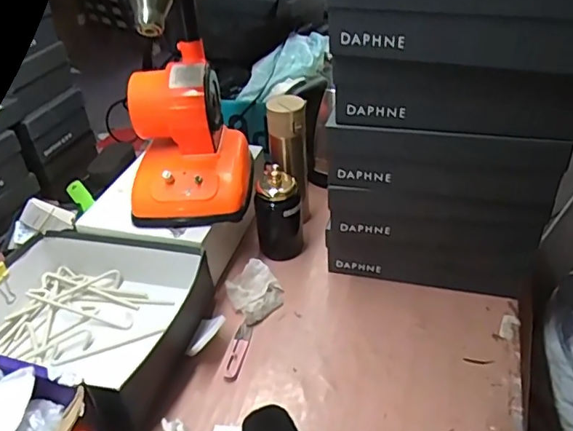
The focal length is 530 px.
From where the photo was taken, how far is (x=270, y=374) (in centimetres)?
73.2

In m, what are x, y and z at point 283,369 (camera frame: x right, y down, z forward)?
(-0.004, 0.213, 0.738)

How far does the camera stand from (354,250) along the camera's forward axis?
0.818m

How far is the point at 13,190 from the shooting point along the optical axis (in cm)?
97.8

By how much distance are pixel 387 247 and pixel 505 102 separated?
27.8 cm

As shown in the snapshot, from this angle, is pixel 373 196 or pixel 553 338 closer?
pixel 373 196

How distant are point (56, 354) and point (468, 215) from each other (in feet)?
2.004

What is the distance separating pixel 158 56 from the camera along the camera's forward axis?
1170 mm

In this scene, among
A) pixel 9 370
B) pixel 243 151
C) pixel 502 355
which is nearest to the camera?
pixel 9 370

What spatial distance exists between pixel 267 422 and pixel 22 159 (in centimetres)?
68.0

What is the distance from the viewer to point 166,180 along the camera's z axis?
31.96 inches

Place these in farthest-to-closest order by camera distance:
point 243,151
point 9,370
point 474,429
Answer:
point 243,151, point 474,429, point 9,370

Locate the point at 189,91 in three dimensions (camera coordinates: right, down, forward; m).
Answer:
(-0.143, -0.182, 0.784)

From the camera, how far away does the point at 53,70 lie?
40.35 inches

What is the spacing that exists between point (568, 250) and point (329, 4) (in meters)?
0.778

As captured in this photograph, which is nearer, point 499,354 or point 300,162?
point 499,354

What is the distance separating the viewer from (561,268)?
110.6 centimetres

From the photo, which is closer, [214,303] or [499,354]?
[499,354]

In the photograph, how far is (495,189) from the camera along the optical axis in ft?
2.242

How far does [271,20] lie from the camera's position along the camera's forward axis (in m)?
1.112

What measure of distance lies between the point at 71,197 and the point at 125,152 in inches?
6.26

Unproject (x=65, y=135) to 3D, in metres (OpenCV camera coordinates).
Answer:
(-0.448, -0.161, 1.079)

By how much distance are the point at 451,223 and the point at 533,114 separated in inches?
7.14
